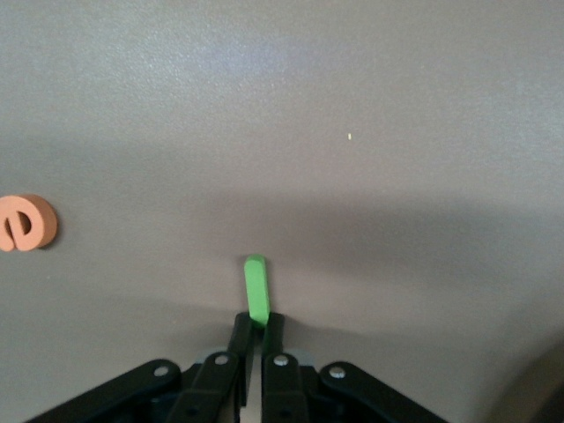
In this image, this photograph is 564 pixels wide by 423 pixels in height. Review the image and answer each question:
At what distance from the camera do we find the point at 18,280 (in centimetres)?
16.1

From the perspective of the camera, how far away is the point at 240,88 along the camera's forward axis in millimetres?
141

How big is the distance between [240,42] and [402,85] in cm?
6.8

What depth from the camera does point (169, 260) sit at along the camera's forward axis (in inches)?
6.12

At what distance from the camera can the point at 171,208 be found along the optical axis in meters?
0.151

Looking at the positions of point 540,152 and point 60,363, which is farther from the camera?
point 60,363

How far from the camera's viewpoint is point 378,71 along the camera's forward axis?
0.137 metres

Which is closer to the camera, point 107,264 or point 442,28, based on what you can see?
point 442,28

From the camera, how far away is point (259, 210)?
5.87 inches

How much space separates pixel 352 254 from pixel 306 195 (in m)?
0.033

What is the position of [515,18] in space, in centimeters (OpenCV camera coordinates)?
(8.9, -7.5, 13.1)

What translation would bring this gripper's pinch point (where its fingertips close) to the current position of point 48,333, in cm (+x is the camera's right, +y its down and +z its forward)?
(-10.5, -0.1, 0.1)

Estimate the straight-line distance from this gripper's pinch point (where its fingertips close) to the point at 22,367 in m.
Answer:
0.121

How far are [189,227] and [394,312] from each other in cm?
9.9

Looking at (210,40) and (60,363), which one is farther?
(60,363)

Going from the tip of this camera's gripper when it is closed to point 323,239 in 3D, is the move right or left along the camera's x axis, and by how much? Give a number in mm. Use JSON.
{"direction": "right", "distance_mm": 28}

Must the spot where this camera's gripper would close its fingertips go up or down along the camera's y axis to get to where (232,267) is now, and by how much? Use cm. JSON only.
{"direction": "up", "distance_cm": 3.5}

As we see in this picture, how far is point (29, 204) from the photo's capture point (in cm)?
14.5

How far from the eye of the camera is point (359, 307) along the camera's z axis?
15.4cm

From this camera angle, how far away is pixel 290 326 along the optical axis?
15.7cm

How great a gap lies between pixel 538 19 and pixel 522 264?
0.098 metres

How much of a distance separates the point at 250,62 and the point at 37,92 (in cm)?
9.4

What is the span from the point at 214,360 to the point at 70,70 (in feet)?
0.436

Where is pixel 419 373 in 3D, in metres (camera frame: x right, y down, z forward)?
(0.063, 0.075, 0.158)

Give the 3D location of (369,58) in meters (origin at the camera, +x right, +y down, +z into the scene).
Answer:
(0.034, -0.062, 0.136)
